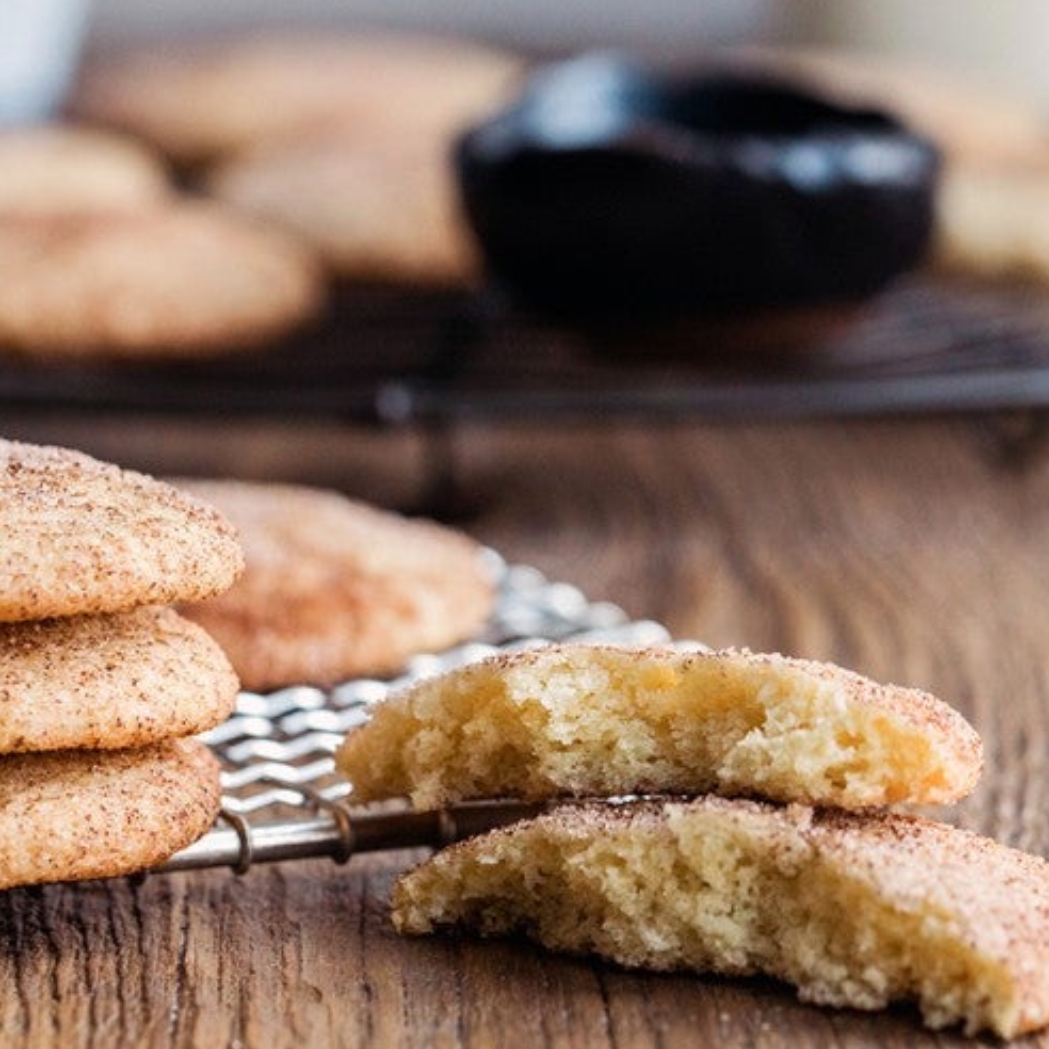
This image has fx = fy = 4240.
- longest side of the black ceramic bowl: 8 cm.
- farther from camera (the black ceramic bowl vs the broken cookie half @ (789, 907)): The black ceramic bowl.
